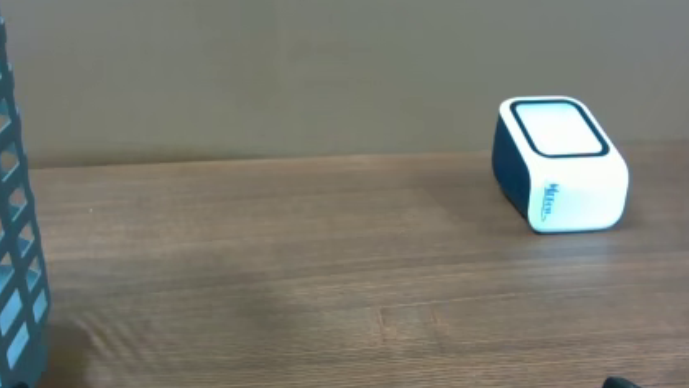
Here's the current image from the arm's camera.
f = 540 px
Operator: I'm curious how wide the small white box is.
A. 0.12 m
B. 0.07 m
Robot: A. 0.12 m
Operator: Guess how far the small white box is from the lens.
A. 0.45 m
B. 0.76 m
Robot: A. 0.45 m
